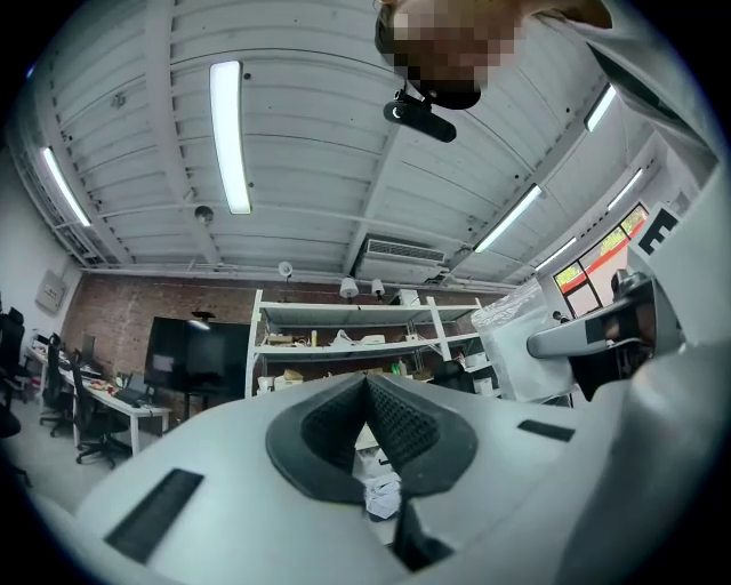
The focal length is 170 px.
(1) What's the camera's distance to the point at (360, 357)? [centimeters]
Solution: 205.3 centimeters
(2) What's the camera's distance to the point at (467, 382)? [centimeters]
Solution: 136.8 centimeters
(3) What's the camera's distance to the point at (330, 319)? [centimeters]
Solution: 195.1 centimeters
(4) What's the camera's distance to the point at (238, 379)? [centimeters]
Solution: 124.6 centimeters
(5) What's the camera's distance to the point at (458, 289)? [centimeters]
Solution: 320.5 centimeters
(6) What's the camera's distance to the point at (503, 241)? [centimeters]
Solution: 263.3 centimeters
